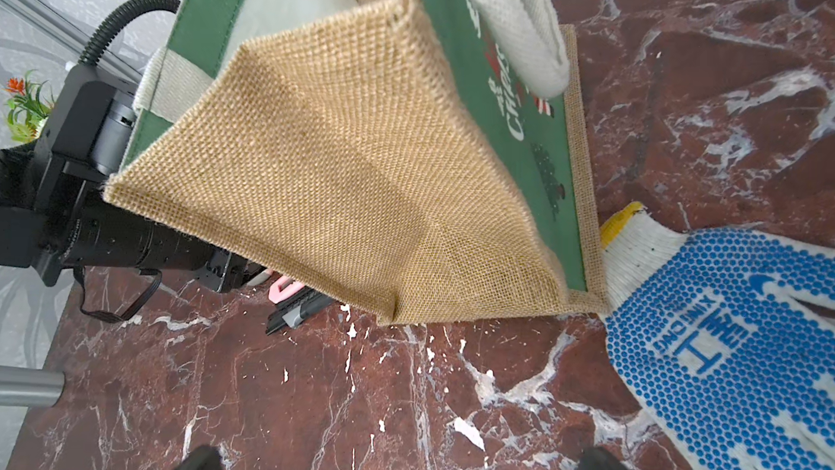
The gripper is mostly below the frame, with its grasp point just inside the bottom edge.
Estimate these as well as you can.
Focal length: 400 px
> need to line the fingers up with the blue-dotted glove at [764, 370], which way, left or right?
It's right for the blue-dotted glove at [764, 370].
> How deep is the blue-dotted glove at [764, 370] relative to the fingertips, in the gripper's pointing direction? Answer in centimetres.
10.9 cm ahead.
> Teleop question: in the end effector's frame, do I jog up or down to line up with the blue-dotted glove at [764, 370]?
You'd move down.
